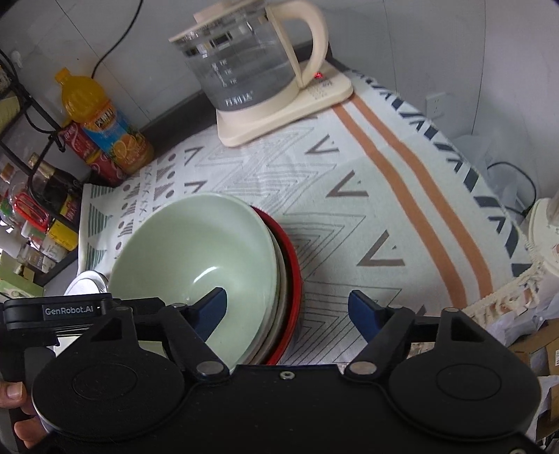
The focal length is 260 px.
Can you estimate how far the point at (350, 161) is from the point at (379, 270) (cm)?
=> around 13.6 cm
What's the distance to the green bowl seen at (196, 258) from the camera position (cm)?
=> around 23.0 cm
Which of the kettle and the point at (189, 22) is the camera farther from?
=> the point at (189, 22)
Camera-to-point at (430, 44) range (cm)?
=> around 47.1 cm
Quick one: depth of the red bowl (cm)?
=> around 16.3 cm
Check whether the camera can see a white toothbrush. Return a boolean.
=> false
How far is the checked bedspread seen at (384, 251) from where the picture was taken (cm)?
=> no checked bedspread in this image
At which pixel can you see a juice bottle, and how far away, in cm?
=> (105, 122), 35.4 cm
